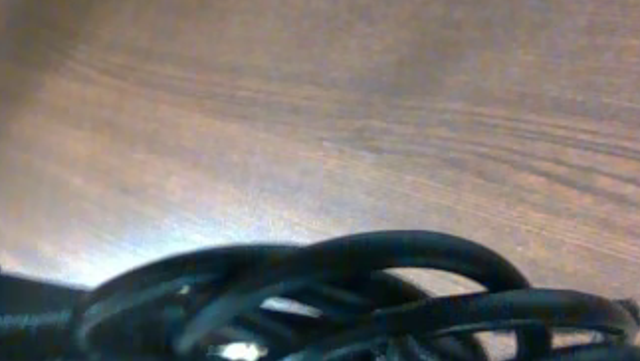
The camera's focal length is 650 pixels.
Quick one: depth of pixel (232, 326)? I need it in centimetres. 14.0 cm
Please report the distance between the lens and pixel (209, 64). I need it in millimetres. 515 mm
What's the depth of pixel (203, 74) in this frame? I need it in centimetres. 51.9 cm
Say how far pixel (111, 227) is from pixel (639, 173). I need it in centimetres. 41.1 cm
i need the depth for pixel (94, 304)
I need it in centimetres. 14.4 cm
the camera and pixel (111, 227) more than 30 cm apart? Yes
